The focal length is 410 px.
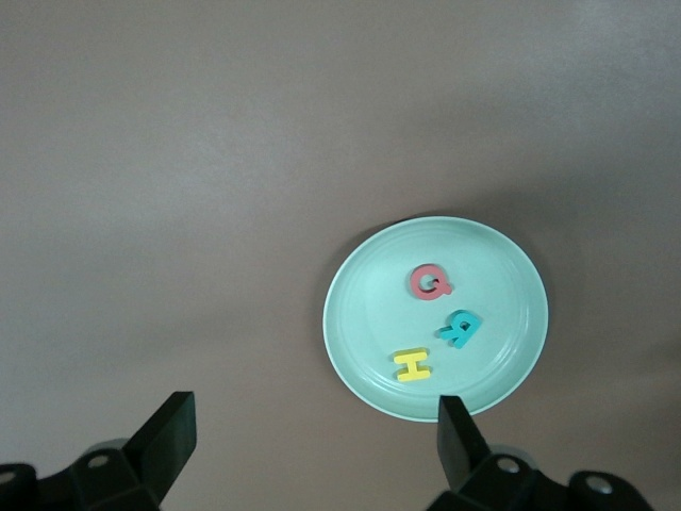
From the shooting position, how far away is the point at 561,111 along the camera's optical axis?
339 millimetres

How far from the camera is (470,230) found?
13.94 inches

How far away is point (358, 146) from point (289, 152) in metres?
0.060

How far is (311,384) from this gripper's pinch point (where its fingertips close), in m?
0.267

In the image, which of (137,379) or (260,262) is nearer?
(260,262)

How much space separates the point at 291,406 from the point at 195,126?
28.9 cm

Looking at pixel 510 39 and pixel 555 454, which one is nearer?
pixel 510 39

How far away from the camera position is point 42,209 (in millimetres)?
387

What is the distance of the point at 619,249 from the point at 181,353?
43.1 cm

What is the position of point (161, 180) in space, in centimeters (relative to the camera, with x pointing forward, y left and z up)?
(37.4, 16.6, 7.2)

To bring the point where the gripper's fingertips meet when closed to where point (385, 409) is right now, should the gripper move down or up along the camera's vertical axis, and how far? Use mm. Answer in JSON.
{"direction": "down", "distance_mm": 81}

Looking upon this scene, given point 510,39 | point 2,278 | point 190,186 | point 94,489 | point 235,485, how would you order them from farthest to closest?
point 235,485, point 2,278, point 190,186, point 510,39, point 94,489

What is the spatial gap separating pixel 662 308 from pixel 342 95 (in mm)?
350

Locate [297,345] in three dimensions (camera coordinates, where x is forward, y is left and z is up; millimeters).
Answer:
(411, 46, -85)

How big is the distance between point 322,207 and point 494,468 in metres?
0.293

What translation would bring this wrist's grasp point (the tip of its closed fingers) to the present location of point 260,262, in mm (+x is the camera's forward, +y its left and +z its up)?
(226, 69, 60)

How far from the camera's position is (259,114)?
35.4cm

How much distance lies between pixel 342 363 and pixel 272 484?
0.187 meters

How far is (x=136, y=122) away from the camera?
361mm

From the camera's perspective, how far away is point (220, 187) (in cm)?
37.3

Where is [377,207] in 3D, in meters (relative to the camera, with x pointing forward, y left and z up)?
(0.370, -0.030, 0.047)

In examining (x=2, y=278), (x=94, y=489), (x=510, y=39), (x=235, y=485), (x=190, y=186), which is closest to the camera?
(x=94, y=489)

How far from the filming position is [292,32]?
0.335 metres

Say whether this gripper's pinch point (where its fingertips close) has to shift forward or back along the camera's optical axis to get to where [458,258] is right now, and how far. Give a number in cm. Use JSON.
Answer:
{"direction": "forward", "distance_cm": 20.7}

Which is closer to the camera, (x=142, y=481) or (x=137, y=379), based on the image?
(x=142, y=481)

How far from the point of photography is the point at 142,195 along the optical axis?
378 mm

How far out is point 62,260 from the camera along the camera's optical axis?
1.313ft
